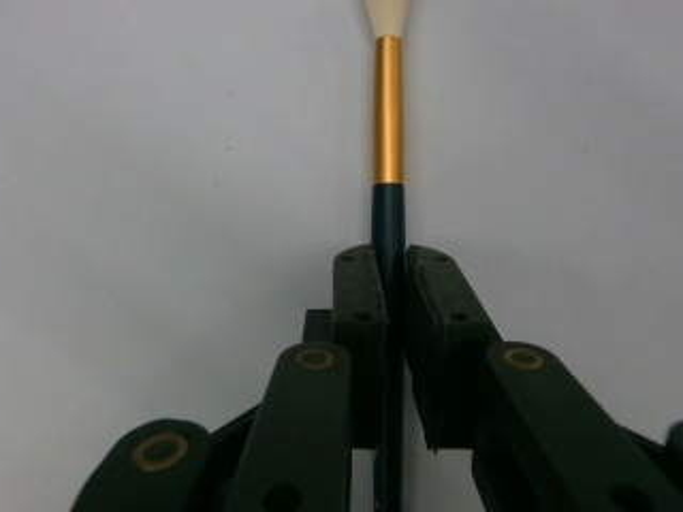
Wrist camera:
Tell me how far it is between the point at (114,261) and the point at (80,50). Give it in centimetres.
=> 5.5 centimetres
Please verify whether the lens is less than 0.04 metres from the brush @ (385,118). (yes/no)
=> No
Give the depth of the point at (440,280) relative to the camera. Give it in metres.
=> 0.080 metres
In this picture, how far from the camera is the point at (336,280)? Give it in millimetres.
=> 82 millimetres
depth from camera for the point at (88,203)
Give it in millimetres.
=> 115 millimetres
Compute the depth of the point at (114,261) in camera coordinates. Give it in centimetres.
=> 11.4 centimetres
